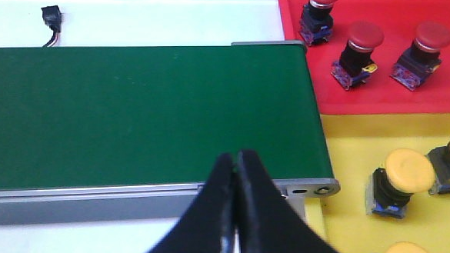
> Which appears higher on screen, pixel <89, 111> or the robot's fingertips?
pixel <89, 111>
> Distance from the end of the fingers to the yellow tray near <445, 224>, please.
12.4 inches
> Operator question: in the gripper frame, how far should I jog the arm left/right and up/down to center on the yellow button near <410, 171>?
right: 5.2 inches, down: 4.0 inches
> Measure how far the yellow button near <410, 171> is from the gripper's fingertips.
9.0 inches
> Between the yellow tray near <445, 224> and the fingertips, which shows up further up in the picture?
the fingertips
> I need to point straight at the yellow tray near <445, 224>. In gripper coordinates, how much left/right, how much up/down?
right: 7.4 inches, down: 6.9 inches
